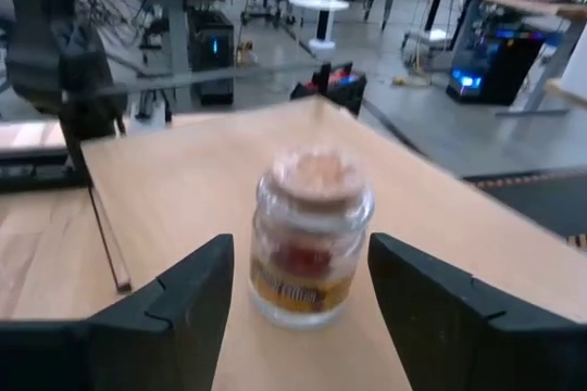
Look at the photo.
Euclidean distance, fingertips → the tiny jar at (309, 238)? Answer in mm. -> 13
